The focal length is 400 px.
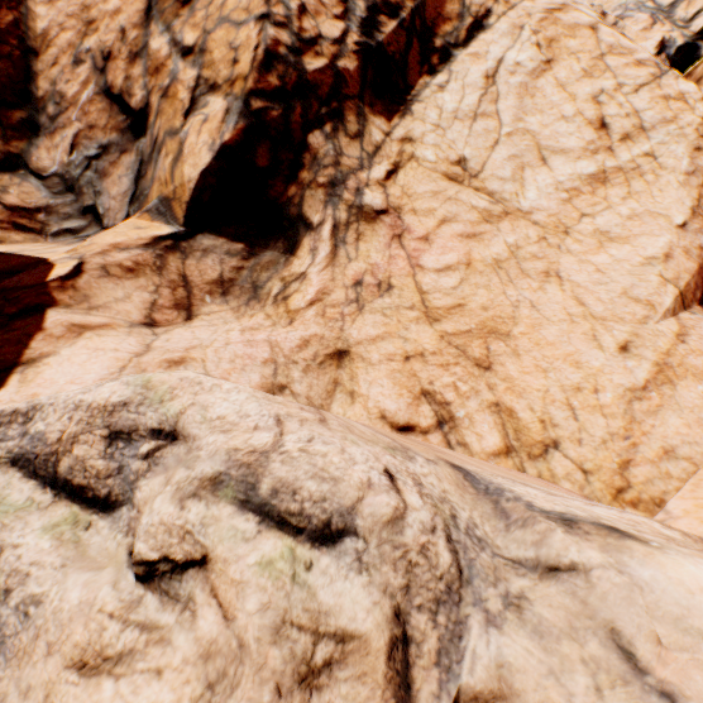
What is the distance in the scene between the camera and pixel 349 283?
9.96m

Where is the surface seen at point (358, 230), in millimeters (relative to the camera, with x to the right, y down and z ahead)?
(187, -3102, 10645)

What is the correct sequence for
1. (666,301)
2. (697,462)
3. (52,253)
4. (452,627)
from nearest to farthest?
(452,627) → (697,462) → (666,301) → (52,253)

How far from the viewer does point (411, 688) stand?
2599mm

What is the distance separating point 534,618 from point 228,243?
35.2ft

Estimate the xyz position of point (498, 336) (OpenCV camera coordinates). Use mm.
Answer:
(3338, -307, 9137)

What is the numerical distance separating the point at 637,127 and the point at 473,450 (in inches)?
455

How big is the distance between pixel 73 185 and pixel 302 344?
10.8 meters

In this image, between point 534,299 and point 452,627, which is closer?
point 452,627

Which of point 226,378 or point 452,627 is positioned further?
point 226,378

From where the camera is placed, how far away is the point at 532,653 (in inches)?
106

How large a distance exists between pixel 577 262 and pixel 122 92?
1442cm

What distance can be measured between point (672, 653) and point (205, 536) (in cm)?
342

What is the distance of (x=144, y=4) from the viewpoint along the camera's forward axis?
12.9m

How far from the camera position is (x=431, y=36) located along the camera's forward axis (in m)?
13.4

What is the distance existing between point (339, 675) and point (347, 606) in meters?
0.42

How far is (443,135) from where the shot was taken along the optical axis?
12296 mm

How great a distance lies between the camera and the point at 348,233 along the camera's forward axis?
10.7 meters

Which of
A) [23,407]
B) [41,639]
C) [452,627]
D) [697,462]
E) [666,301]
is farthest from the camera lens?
[666,301]

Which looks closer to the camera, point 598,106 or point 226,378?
point 226,378

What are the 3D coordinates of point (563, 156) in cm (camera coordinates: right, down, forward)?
(627, -574, 1216)

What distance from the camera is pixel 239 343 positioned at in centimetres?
837

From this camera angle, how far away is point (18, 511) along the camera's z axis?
444 cm
